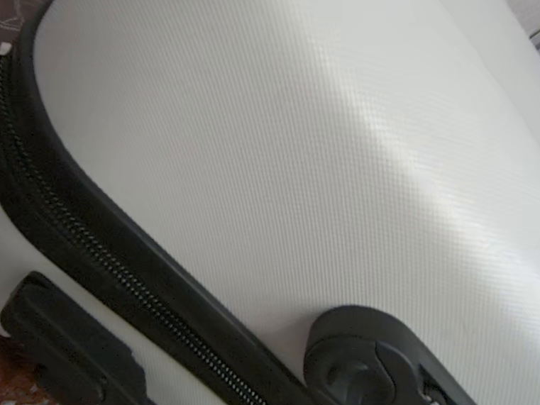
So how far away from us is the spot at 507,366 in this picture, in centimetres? about 12.6 cm
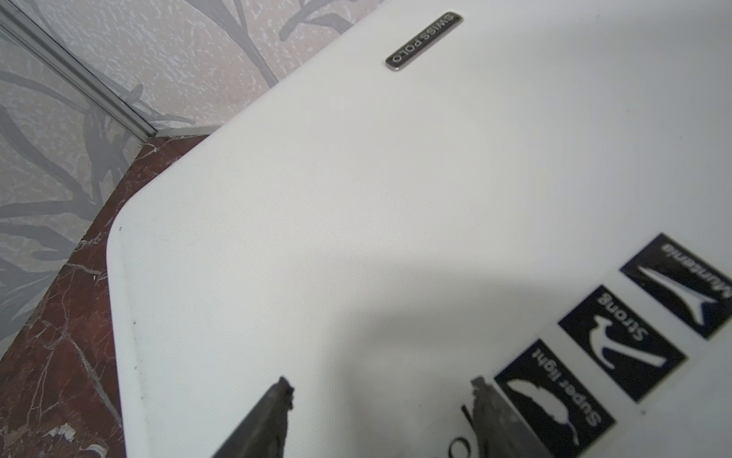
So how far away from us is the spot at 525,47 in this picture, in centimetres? about 16.5 cm
